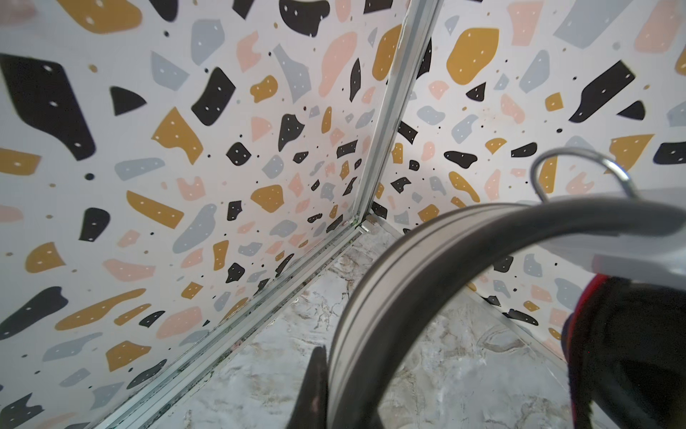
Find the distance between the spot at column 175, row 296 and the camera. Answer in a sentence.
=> By my estimate, the spot at column 175, row 296 is 30.7 centimeters from the camera.
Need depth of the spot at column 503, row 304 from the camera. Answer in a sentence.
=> The spot at column 503, row 304 sits 47.7 centimeters from the camera.
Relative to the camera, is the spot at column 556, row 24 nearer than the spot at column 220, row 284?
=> Yes.
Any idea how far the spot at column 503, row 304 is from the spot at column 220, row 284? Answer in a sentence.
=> The direct distance between the spot at column 503, row 304 and the spot at column 220, row 284 works out to 52.4 centimeters.
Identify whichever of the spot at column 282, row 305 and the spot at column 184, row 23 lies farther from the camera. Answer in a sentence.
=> Of the pair the spot at column 282, row 305 and the spot at column 184, row 23, the one farther out is the spot at column 282, row 305.
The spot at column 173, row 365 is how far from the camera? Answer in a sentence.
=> In this image, the depth of the spot at column 173, row 365 is roughly 37.0 centimeters.
